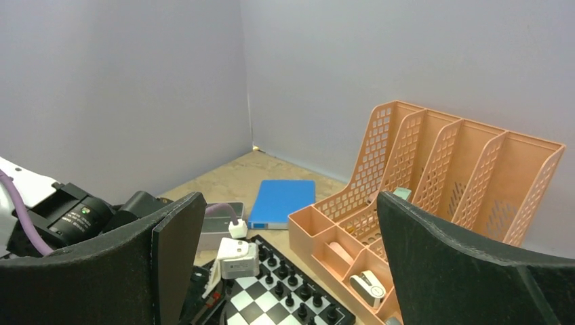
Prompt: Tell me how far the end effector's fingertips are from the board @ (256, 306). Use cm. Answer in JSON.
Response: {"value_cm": 43}

